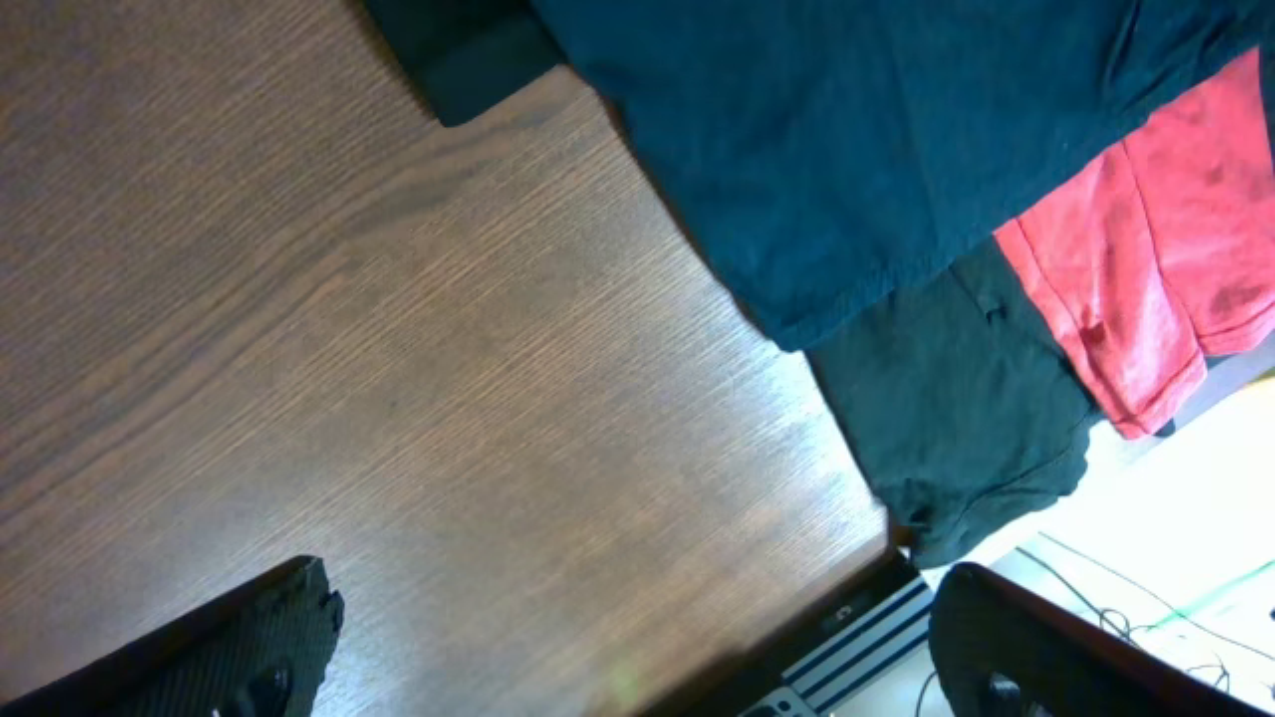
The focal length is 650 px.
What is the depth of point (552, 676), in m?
0.364
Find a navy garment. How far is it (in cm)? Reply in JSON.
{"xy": [857, 128], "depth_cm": 25.9}
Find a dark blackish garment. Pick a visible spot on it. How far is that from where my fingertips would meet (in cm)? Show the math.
Where the fingertips would meet: pixel (630, 593), depth ≈ 9.5 cm
Dark blackish garment: pixel (963, 407), depth ≈ 34.0 cm
Ahead = object depth − fingertip depth = 34.0 − 9.5 = 24.5 cm
Right of the fingertips ≈ 17.5 cm
Down from the fingertips ≈ -0.8 cm
Straight-line distance = √(ahead² + right² + down²) = √(24.5² + 17.5² + (-0.8)²) = 30.1 cm
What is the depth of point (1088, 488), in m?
0.399
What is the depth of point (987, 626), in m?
0.082
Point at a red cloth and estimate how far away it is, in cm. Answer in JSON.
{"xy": [1140, 249], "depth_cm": 31.5}
